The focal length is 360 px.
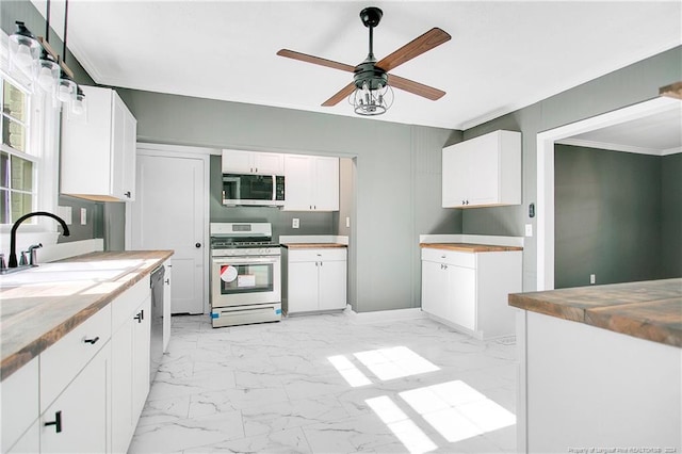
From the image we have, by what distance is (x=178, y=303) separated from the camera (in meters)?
4.54

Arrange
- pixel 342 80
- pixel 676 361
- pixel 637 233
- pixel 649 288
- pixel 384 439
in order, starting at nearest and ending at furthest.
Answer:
pixel 676 361
pixel 649 288
pixel 384 439
pixel 342 80
pixel 637 233

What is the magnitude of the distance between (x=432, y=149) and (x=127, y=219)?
12.5 feet

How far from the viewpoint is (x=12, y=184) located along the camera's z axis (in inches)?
83.4

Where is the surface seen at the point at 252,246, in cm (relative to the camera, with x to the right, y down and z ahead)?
(-104, 23, 422)

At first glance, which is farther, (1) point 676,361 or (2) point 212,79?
(2) point 212,79

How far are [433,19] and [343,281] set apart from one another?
10.2 feet

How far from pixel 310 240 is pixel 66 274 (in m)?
3.47

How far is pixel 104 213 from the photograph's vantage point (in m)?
3.32

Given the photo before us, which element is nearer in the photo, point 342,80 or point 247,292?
point 342,80

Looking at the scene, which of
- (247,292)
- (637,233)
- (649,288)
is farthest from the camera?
(637,233)

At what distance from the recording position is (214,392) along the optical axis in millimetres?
2395

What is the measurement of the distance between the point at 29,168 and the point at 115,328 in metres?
1.53

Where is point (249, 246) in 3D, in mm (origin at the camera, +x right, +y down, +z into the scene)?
(-1065, 230, 4215)

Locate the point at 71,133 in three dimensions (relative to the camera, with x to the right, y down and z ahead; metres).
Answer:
(-1.85, -0.64, 2.48)

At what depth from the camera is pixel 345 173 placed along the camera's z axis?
15.4 feet

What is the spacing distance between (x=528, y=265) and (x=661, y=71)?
1.88 metres

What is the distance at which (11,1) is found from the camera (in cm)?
187

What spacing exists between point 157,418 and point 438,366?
200 centimetres

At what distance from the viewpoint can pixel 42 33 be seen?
220 cm

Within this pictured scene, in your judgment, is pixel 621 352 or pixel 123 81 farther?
pixel 123 81

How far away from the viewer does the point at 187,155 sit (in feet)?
15.0

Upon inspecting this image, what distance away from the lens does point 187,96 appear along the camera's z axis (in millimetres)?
3529
